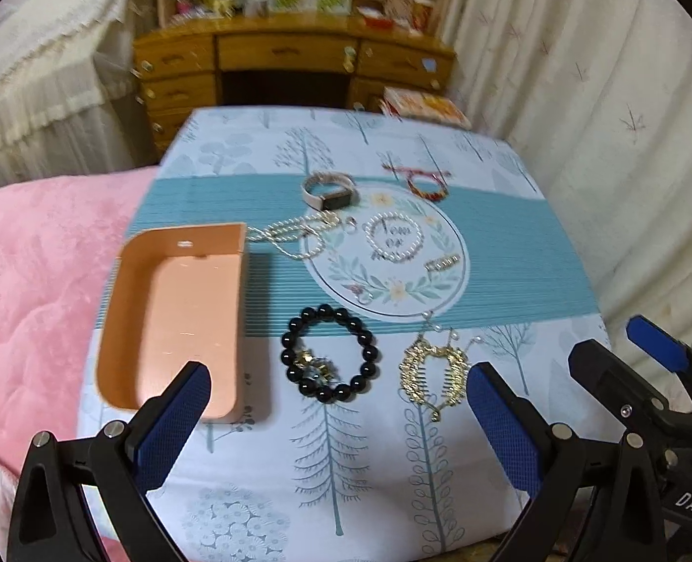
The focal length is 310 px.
What's the distance from my viewpoint to the surface at (x=171, y=86)? (Unit: cm) Tell me briefly. -> Roughly 83.4 cm.
What's the distance from my viewpoint to the surface at (x=344, y=218)? (Unit: cm) Tell me briefly. -> Roughly 36.0 cm.
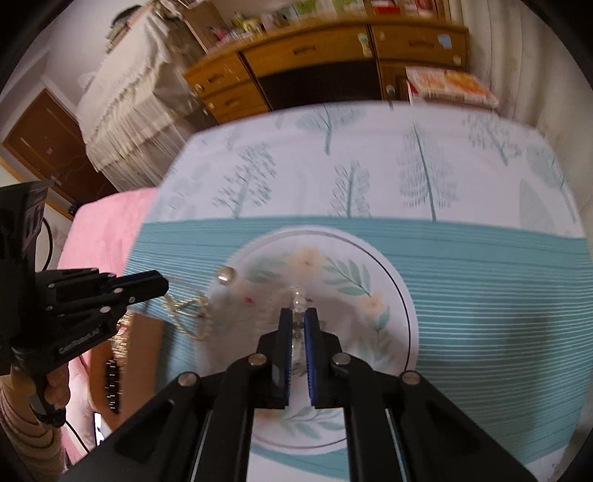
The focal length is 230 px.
What's the distance from my viewpoint to the tan jewelry tray seen at (x=144, y=341)? (Unit: cm) Tell me briefly. -> Roughly 19.7 cm.
What's the distance from my viewpoint to the surface at (x=340, y=78)? (Unit: cm) Tell me briefly. -> Roughly 65.8 cm.
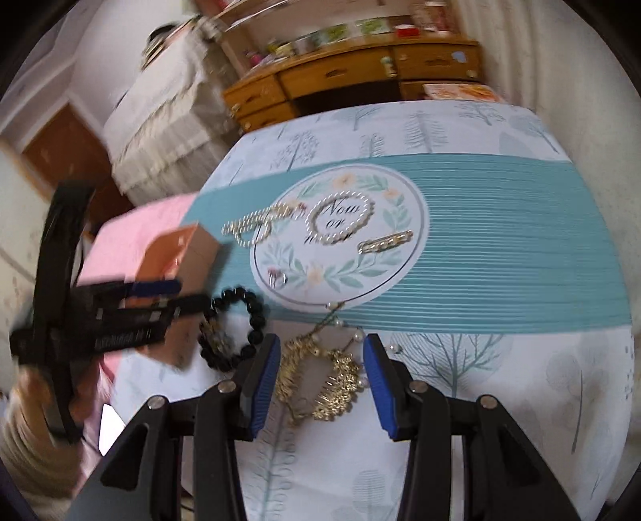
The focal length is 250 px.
What's the distance from my viewpoint to the wooden desk seen at (x=341, y=80)? (Unit: cm) Tell me briefly. -> Roughly 76.0 cm.
What's the distance from my viewpoint to the surface at (x=293, y=377)? (Unit: cm) Tell me briefly. -> Roughly 18.9 cm.
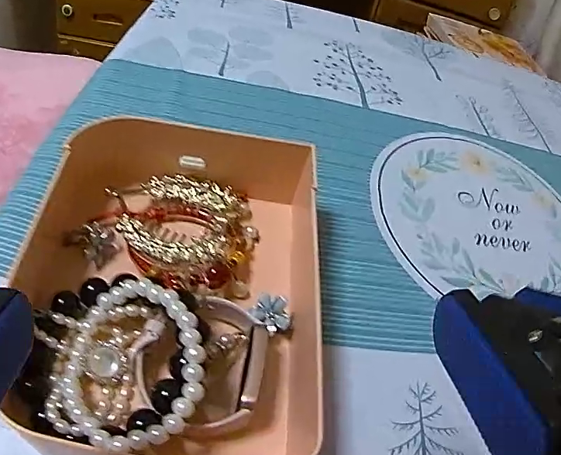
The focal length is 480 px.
What's the distance from my viewpoint to the surface at (x=392, y=156)? (Unit: cm) Tell me briefly. -> Roughly 35.8 cm.
What's the distance from my viewpoint to the surface at (x=245, y=217)? (Unit: cm) Tell me briefly. -> Roughly 27.9 cm.
